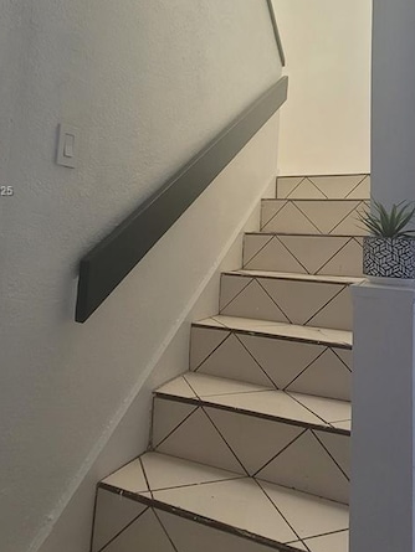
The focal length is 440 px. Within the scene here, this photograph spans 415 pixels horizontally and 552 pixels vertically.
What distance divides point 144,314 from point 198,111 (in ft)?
2.70

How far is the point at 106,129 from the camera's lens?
123cm

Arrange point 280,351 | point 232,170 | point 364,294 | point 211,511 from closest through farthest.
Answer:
point 364,294 < point 211,511 < point 280,351 < point 232,170

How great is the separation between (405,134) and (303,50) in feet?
7.73

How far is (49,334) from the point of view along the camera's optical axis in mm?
1143

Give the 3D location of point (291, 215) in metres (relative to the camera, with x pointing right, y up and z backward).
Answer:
(0.46, 0.34, -2.30)

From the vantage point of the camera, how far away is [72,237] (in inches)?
46.2

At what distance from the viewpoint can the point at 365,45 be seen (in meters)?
2.67

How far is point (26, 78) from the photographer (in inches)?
38.5

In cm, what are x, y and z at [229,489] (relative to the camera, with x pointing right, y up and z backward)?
(7, -56, -132)

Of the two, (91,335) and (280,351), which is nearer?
(91,335)

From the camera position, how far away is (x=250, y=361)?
1.62 metres

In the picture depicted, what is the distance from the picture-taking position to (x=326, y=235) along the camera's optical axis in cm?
198

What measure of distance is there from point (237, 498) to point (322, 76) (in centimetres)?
265

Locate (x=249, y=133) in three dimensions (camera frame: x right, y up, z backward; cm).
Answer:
(21, 71, -202)

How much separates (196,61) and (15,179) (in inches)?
39.0

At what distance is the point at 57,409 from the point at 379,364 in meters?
0.80

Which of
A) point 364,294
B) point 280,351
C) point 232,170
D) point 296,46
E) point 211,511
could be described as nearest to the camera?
point 364,294

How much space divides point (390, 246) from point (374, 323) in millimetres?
166

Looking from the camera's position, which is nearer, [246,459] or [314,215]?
[246,459]

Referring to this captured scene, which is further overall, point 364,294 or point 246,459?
point 246,459

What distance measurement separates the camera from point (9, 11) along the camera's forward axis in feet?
2.98

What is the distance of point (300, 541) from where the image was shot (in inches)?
43.4
